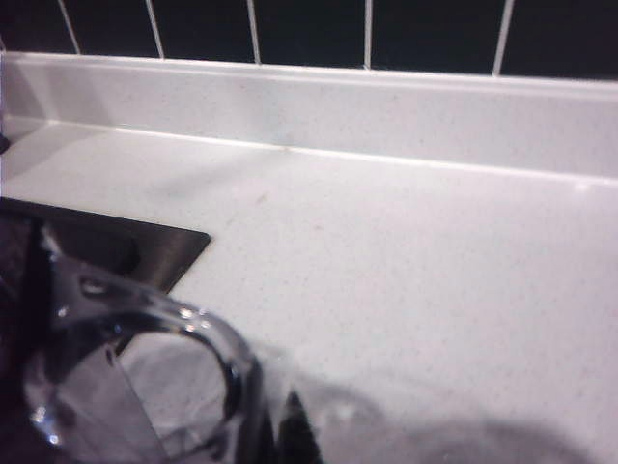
Operator: Range to the spot at x=315, y=216 (meters)?
Robot: The spot at x=315, y=216 sits about 0.257 m away.
Operator: How far away does the spot at x=588, y=118 sit from the point where this was shot (meters)?
Robot: It's roughly 0.249 m from the lens.
Operator: Quick one: depth of the spot at x=553, y=160 (meters)?
Robot: That's 0.269 m.
Operator: What is the distance between the camera and the spot at x=203, y=70 (meters)?
Robot: Around 0.311 m.
Operator: Say the depth of the spot at x=499, y=140. Measure in meters.
Robot: That's 0.271 m.
Operator: What distance separates the spot at x=47, y=167 from the camera (meters)?
Robot: The camera is 0.321 m from the spot at x=47, y=167.
Operator: Length of the straight line joining the spot at x=315, y=216 and the spot at x=480, y=370 (meters)?
Robot: Straight line: 0.125 m.
Operator: What is the depth value of the spot at x=480, y=370 (meters)?
Robot: Its depth is about 0.167 m.
